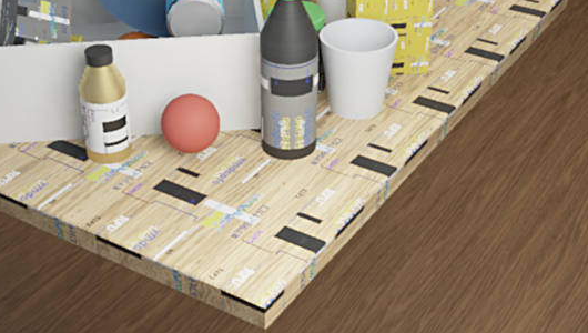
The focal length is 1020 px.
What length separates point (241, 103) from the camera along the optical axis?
3.809 ft

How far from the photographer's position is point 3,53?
3.582 feet

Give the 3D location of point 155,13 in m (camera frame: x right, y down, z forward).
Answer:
(-0.169, -0.187, 1.234)

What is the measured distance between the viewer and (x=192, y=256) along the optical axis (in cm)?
98.7

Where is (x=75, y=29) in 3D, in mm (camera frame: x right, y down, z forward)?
(-301, -189, 1389)

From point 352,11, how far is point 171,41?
0.850ft

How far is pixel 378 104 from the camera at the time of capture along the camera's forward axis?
1200mm

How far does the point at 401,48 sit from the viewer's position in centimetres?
126.7

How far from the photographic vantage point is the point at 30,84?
1.117 meters

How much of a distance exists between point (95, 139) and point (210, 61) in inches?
6.00

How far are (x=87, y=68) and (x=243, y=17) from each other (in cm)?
39.4

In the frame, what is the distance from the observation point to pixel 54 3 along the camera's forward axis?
1.169m

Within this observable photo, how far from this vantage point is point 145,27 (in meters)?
1.209

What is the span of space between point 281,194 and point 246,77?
0.501 ft
